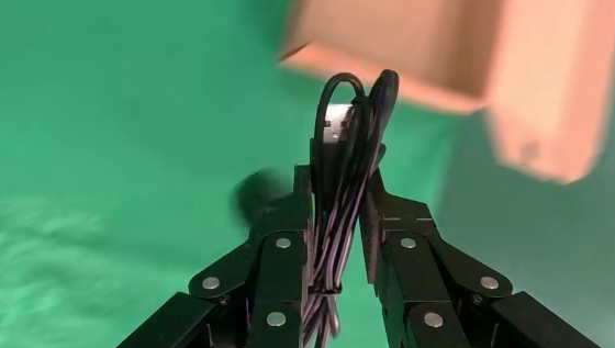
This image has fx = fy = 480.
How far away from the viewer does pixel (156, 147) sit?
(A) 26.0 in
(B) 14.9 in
B
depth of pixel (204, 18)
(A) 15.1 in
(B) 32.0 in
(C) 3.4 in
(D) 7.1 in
A
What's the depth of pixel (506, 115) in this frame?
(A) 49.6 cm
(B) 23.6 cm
A
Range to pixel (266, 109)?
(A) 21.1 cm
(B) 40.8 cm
B
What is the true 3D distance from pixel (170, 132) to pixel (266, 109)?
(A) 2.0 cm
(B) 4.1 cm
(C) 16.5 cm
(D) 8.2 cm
D
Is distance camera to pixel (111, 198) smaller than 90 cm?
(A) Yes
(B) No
A
